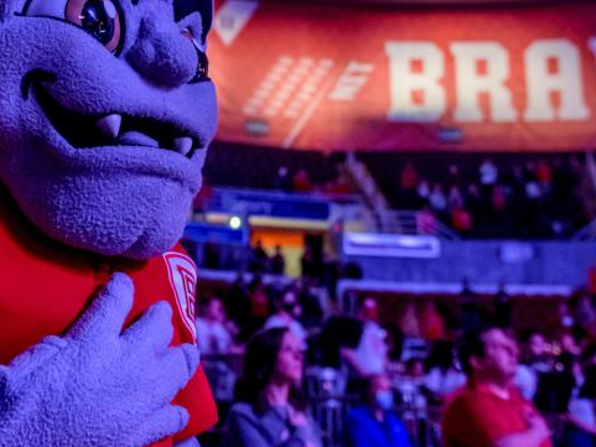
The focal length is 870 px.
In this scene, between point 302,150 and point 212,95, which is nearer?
point 212,95

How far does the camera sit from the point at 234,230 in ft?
46.2

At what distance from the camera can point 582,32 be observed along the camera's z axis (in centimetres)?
1577

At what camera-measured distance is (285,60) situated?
15239 mm

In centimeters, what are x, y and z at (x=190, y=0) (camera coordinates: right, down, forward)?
(-16, -34, 130)

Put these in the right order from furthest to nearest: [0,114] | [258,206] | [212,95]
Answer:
[258,206]
[212,95]
[0,114]

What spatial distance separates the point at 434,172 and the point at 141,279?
17976 mm

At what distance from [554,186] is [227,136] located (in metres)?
6.90

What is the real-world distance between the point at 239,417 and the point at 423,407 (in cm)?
390

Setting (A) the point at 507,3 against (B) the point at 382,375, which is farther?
(A) the point at 507,3

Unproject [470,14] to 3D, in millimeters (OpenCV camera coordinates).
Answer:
(3129, -3829, 16064)

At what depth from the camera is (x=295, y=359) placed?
3484mm

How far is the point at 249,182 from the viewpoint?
16819 mm

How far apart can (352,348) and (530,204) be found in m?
12.0

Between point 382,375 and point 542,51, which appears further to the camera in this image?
point 542,51

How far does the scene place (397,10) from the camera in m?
16.1

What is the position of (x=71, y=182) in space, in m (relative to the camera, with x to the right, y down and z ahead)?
(-0.28, -0.05, 1.07)

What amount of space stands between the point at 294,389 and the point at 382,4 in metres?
13.5

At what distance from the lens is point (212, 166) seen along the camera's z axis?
16266mm

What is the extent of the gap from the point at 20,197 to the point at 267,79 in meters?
14.2

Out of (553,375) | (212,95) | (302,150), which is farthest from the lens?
(302,150)

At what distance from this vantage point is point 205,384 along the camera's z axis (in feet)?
4.41

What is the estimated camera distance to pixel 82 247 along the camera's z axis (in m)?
1.09
